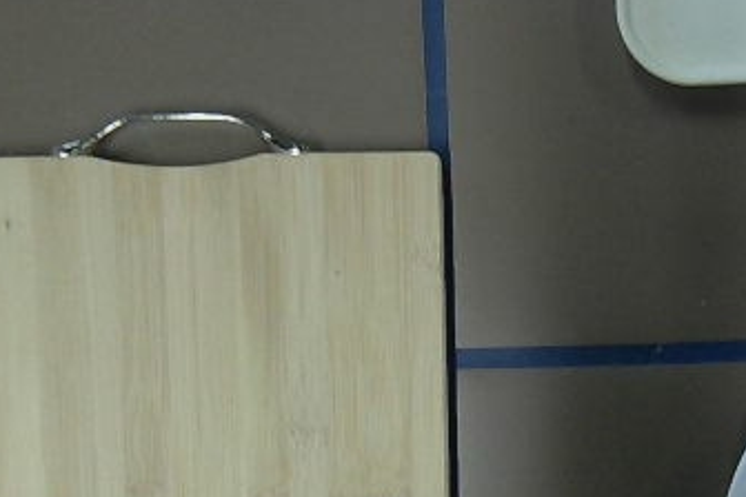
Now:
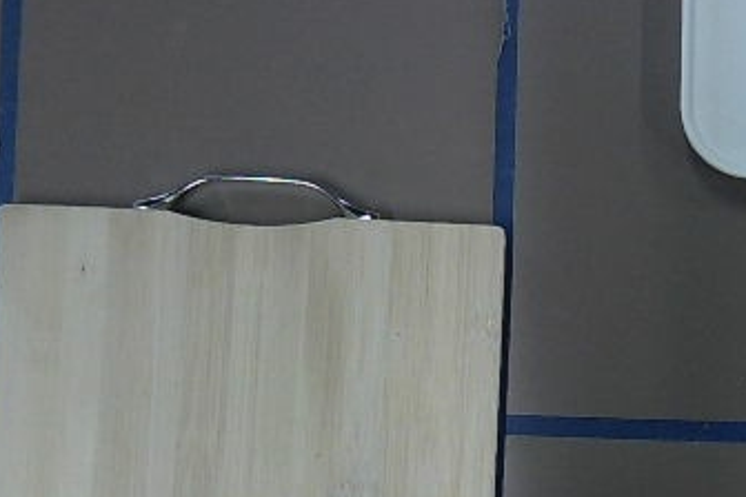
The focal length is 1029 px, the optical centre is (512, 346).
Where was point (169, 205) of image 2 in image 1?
[90, 150]
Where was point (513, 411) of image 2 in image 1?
[463, 345]
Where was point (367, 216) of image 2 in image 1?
[295, 149]
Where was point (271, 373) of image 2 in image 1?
[211, 321]
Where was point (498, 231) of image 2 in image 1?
[432, 157]
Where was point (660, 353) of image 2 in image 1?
[609, 275]
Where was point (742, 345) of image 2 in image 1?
[694, 261]
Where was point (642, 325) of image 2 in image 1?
[590, 247]
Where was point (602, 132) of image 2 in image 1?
[537, 45]
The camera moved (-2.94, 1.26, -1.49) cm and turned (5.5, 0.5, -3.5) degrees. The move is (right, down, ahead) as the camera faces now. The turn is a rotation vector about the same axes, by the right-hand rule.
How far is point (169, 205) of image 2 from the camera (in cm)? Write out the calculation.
In image 1: (90, 150)
Lens distortion: small
Corrected for the turn = (90, 150) rotated by (-5.5, -0.5, 3.5) degrees = (95, 225)
Disparity in x = 95 - 169 = -74 px
Pixels from centre = 95 - 512 = -417 px
Depth = (focal length * move right - pixels from centre * move ahead) / disparity = (1029 * (-2.94) - (-417) * (-1.49)) / (-74) = (-3025.26 - 621.33) / (-74) = -3646.59 / (-74) = 49.3 cm
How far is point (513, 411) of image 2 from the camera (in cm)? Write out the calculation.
In image 1: (463, 345)
Lens distortion: small
Corrected for the turn = (463, 345) rotated by (-5.5, -0.5, 3.5) degrees = (451, 441)
Disparity in x = 451 - 513 = -62 px
Pixels from centre = 451 - 512 = -61 px
Depth = (focal length * move right - pixels from centre * move ahead) / disparity = (1029 * (-2.94) - (-61) * (-1.49)) / (-62) = (-3025.26 - 90.89) / (-62) = -3116.15 / (-62) = 50.3 cm
